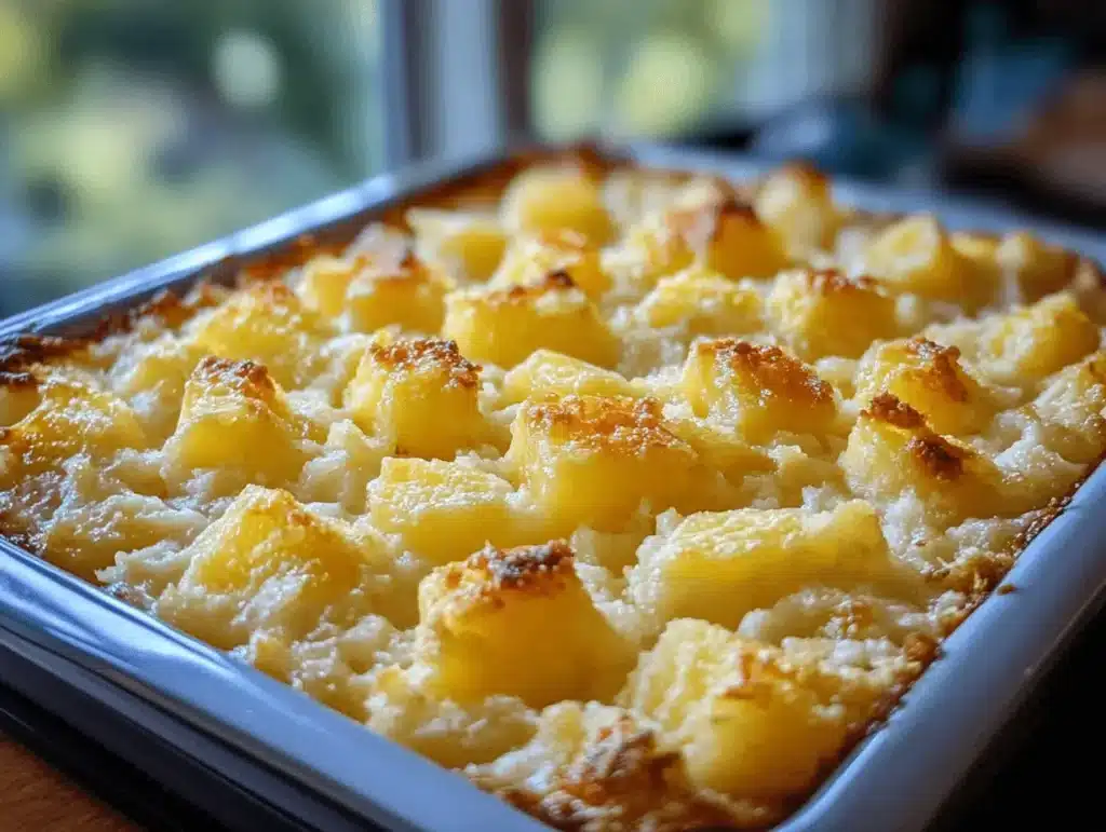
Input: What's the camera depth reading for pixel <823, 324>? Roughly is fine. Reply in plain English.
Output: 40 centimeters from the camera.
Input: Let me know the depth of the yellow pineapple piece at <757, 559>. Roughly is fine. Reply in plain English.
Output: The camera is 31 centimeters from the yellow pineapple piece at <757, 559>.
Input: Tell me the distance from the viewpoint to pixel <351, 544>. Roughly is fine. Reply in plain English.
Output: Close to 32 centimeters.
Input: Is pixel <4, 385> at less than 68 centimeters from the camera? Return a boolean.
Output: true
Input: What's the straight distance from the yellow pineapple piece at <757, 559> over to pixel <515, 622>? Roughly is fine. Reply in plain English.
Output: Just about 4 centimeters.
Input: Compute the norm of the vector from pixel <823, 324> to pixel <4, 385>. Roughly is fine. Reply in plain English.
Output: 16 centimeters
